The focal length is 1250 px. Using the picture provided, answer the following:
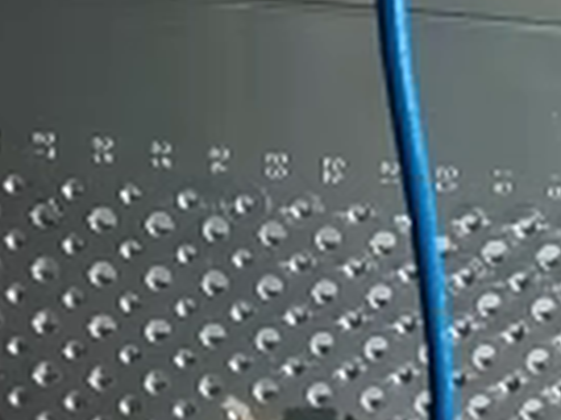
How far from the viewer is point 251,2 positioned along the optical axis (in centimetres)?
43.6

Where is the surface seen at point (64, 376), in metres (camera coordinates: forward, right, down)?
(0.474, -0.079, 0.062)

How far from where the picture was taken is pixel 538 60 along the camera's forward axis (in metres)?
0.424

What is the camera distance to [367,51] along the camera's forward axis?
43.1cm

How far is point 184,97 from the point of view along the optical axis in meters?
0.444

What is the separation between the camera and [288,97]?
43.9cm

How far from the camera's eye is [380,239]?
1.465 ft

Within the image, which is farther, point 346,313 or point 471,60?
point 346,313

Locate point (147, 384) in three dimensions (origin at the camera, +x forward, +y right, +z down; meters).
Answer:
(0.471, -0.049, 0.065)

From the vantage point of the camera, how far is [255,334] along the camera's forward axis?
46.1 centimetres

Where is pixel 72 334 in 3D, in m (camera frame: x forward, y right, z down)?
(0.469, -0.075, 0.046)

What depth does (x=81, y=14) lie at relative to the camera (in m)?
0.442

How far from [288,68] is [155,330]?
10.9cm

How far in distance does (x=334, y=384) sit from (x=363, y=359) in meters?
0.015

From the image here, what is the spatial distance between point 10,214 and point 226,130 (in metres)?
0.083

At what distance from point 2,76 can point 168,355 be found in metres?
0.112

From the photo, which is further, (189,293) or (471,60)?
(189,293)

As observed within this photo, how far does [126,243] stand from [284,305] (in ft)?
0.197

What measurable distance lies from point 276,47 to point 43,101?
0.083 meters

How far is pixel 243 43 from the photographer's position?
1.432 feet
